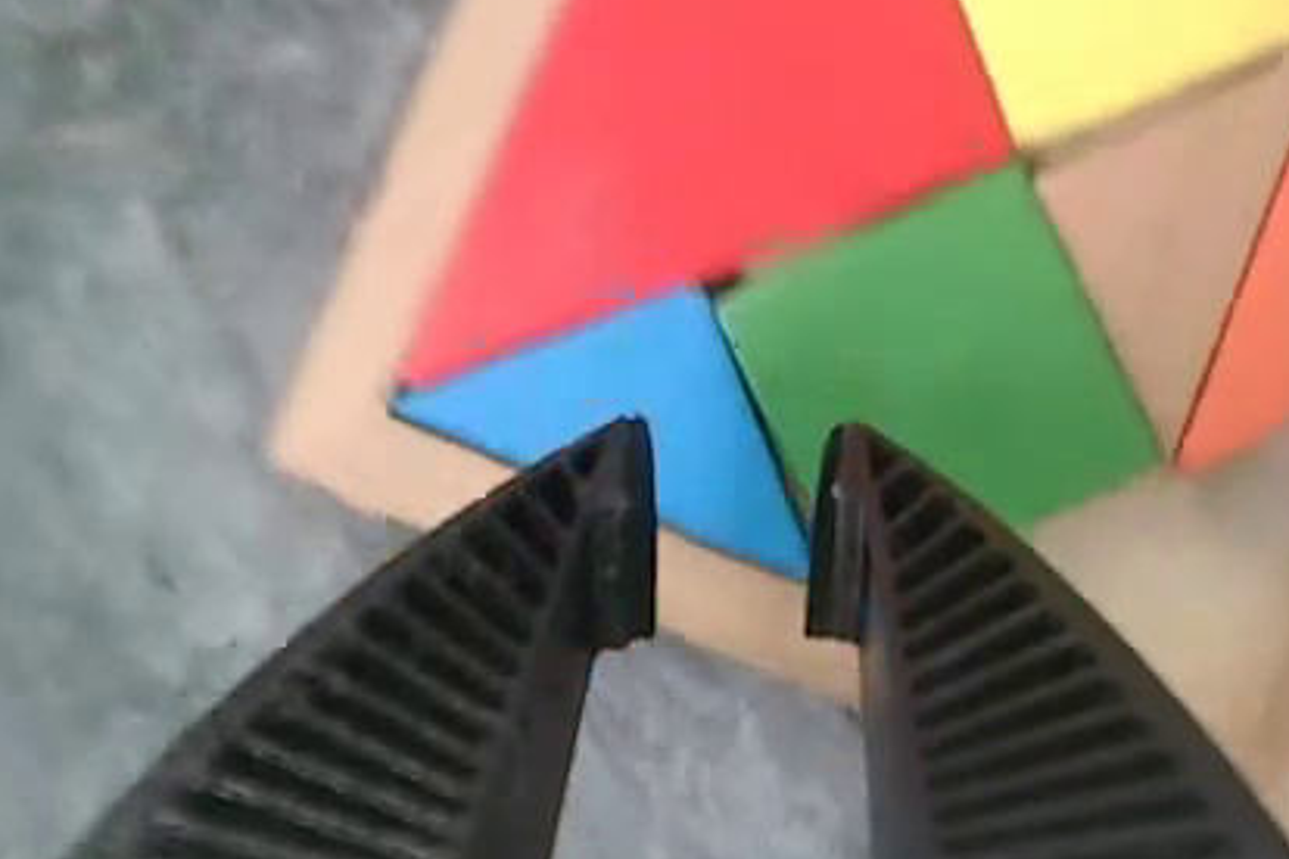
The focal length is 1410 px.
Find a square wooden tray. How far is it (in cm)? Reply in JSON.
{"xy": [1284, 583], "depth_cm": 16.1}
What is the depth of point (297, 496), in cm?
15.9
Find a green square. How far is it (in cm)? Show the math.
Location: (944, 328)
Endpoints: (778, 446), (1093, 311)
Size in the image = √((1093 − 778)² + (446 − 311)²) = 343 px
Real size ≈ 3.6 cm
Distance = focal length × real size / size in the image = 1410 × 3.6 / 343 = 14.8 cm
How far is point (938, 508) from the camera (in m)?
0.115
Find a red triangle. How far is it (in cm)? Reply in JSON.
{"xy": [758, 76], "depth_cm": 14.9}
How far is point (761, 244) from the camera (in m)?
0.149
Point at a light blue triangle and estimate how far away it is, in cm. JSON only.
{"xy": [655, 359], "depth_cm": 14.9}
